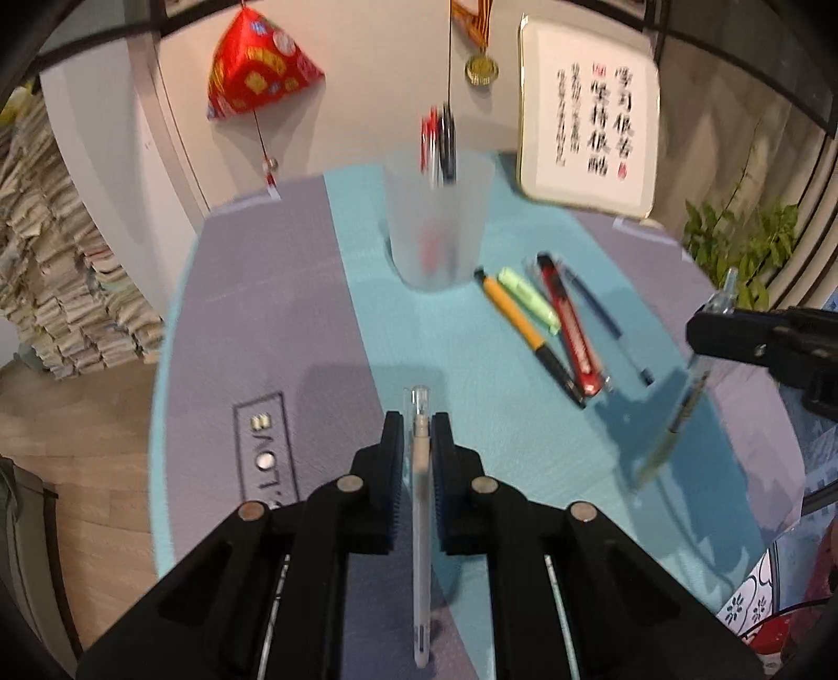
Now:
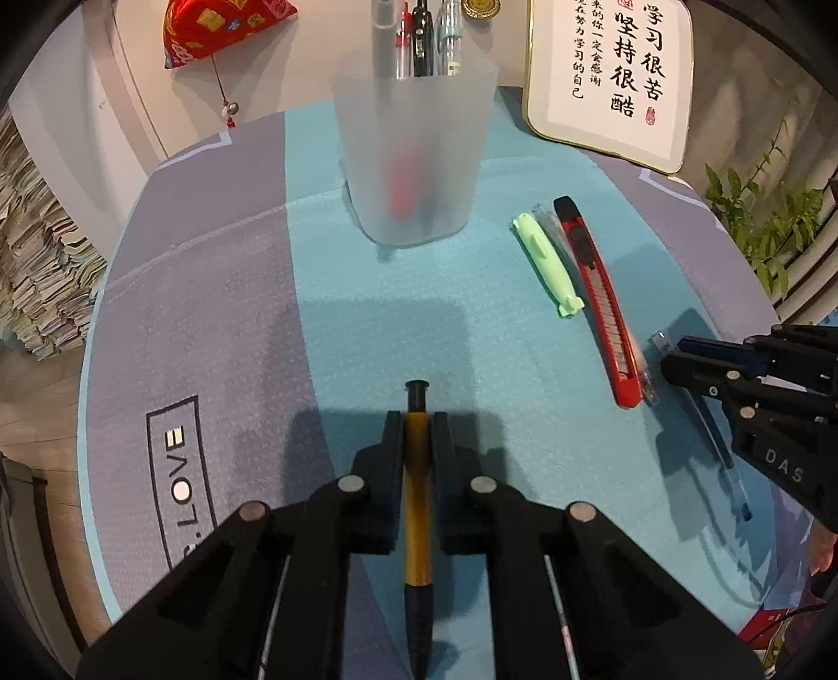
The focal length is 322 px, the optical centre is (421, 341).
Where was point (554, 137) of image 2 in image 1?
[542, 197]
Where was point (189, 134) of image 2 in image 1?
[226, 181]
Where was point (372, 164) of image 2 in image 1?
[414, 235]
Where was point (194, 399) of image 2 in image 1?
[280, 394]
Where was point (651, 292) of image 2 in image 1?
[615, 317]
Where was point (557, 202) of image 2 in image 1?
[539, 255]
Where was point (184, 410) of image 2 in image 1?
[270, 402]
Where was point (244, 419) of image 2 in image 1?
[323, 407]
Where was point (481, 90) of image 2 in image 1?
[485, 186]
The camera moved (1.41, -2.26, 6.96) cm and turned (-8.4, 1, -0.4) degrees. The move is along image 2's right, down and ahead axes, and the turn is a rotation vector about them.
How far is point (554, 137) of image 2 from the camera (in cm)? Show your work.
Same point in image 1: (542, 197)
Lens distortion: too large to triangulate
Depth by eye ≈ 23.1 cm
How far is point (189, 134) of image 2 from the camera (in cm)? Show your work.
Same point in image 1: (226, 181)
Lens distortion: too large to triangulate
Depth by eye ≈ 37.0 cm
